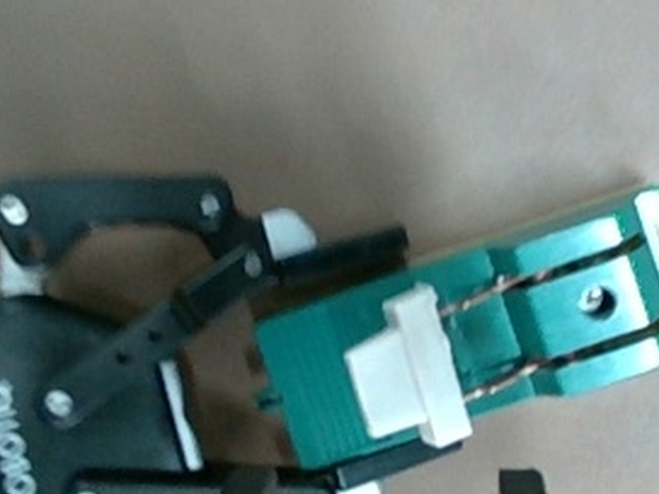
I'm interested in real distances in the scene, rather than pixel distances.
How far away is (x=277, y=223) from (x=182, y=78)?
0.065 meters

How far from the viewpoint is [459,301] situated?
9.54 inches

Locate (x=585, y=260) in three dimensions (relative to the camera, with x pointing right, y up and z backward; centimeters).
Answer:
(6.4, -0.3, -23.1)

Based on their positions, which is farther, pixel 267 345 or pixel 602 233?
pixel 267 345

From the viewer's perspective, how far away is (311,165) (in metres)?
0.283

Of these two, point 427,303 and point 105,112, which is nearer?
point 427,303

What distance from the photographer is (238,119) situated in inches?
11.21

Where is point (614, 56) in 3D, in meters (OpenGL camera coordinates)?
(0.084, 0.056, -0.268)

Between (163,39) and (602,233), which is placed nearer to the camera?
(602,233)

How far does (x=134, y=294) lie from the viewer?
0.291 m

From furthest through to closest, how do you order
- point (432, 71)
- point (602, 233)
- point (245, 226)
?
1. point (432, 71)
2. point (245, 226)
3. point (602, 233)

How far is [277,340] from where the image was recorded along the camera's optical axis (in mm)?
259

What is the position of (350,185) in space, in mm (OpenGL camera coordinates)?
(7, 19, -281)

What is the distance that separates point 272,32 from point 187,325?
0.310ft

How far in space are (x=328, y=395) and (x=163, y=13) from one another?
0.408 ft

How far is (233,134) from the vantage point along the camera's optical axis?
28.5 centimetres

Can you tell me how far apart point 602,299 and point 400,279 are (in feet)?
0.177

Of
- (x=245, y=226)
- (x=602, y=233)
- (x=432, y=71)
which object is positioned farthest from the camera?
(x=432, y=71)

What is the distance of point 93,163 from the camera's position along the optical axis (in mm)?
292

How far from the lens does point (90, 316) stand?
24.5 cm

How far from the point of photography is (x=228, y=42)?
0.283 m

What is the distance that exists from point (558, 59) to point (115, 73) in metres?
0.133

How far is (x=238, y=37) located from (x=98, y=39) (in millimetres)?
43
